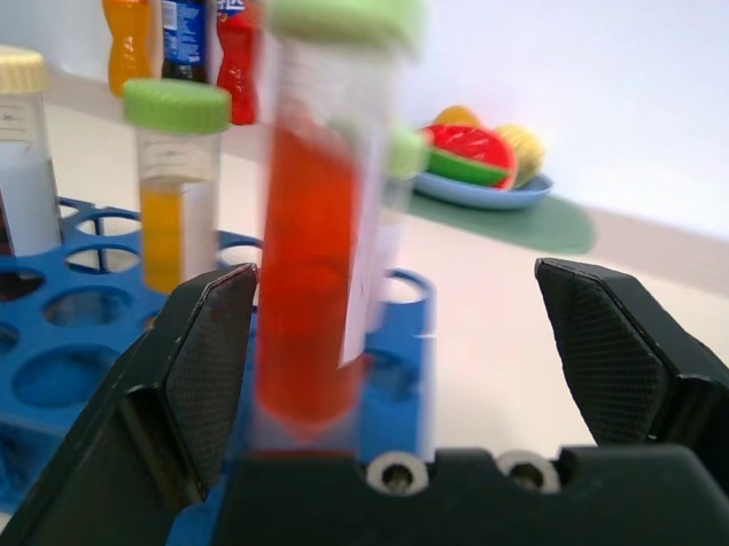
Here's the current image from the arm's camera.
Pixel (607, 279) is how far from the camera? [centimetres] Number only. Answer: 8
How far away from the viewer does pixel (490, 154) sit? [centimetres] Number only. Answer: 49
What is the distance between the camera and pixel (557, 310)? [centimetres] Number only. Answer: 10
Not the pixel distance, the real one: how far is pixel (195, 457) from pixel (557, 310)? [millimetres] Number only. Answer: 76
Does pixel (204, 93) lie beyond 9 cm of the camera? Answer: yes
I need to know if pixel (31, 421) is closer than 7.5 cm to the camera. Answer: no
